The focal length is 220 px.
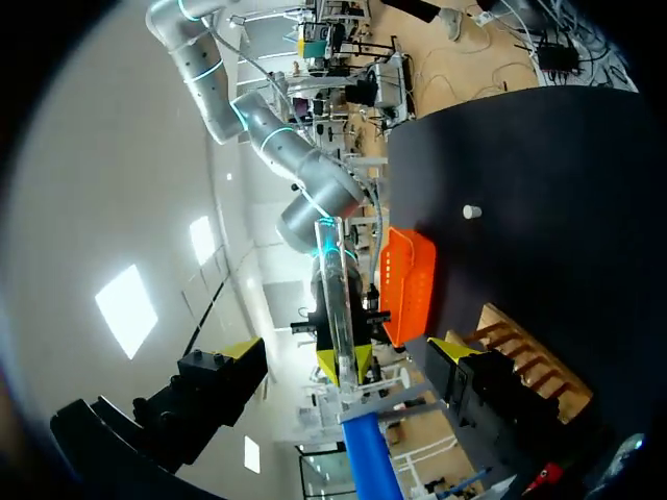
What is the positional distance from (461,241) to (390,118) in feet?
6.632

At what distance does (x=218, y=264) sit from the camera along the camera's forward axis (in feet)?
10.565

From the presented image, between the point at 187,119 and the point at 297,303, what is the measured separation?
17.077ft

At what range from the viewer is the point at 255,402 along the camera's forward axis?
342.1cm

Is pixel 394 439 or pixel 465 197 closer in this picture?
pixel 465 197

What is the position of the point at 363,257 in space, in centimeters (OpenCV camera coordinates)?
(33.2, -5.4, 384.3)

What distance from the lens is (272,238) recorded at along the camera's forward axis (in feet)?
16.930

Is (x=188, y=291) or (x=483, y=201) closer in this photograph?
(x=483, y=201)

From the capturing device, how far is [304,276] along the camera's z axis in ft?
18.808

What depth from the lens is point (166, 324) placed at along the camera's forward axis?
1620 millimetres

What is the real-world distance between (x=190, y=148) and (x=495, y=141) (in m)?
3.417

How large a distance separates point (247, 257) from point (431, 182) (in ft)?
15.646

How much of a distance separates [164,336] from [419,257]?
232.4cm

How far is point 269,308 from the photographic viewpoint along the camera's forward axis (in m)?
5.935

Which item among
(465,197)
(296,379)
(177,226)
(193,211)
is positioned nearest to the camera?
(465,197)

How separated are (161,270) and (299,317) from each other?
481.1cm

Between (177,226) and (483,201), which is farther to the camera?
(177,226)

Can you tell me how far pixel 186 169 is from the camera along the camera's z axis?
7.227ft

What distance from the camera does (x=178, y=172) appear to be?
2.030 meters

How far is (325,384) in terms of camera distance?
4586mm

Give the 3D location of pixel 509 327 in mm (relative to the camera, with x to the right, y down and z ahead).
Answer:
(240, 97, 246)

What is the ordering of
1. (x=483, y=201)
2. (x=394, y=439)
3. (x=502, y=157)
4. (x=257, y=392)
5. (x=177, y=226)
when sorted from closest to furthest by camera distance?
(x=502, y=157)
(x=483, y=201)
(x=177, y=226)
(x=394, y=439)
(x=257, y=392)

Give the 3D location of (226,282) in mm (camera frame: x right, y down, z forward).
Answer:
(-2048, 382, 3471)
